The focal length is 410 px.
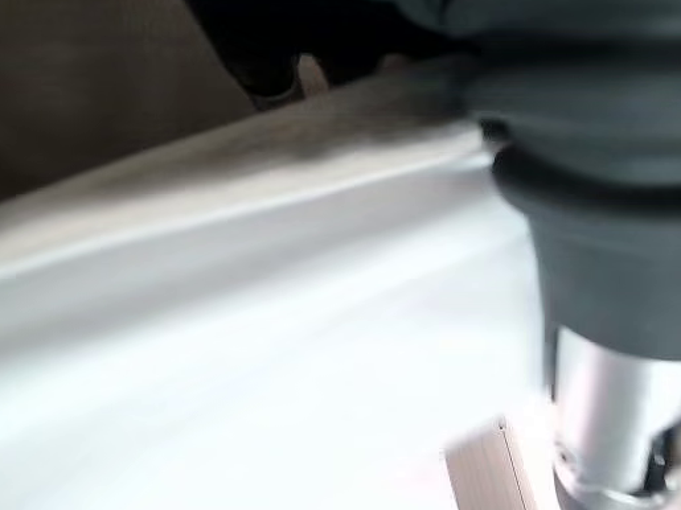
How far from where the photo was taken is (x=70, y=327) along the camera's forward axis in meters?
0.100

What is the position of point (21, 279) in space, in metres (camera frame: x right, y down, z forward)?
(-0.070, 0.006, 0.095)

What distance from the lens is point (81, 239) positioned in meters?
0.099

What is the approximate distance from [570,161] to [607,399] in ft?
0.235

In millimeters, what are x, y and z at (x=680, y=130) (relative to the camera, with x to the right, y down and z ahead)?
(52, -19, 61)

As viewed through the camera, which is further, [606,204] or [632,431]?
[632,431]

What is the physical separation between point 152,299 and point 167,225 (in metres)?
0.024

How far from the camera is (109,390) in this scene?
0.118 metres

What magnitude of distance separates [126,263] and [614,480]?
156 millimetres

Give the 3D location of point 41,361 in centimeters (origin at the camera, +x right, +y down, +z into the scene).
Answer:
(-7.0, 2.5, 9.9)

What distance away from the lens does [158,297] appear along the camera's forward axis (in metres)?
0.104

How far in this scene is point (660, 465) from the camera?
0.112 m

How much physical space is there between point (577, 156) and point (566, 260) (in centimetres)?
2.6

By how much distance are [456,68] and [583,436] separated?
112 mm

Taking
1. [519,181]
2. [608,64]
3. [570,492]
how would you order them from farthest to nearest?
1. [570,492]
2. [519,181]
3. [608,64]

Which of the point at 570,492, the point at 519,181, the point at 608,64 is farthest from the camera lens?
the point at 570,492

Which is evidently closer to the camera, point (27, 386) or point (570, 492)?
point (27, 386)

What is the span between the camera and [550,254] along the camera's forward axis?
93 millimetres

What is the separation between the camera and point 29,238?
96 mm

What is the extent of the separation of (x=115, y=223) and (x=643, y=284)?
0.120m

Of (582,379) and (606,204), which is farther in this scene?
(582,379)

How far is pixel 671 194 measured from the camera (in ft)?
0.228

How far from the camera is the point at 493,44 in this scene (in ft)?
0.252
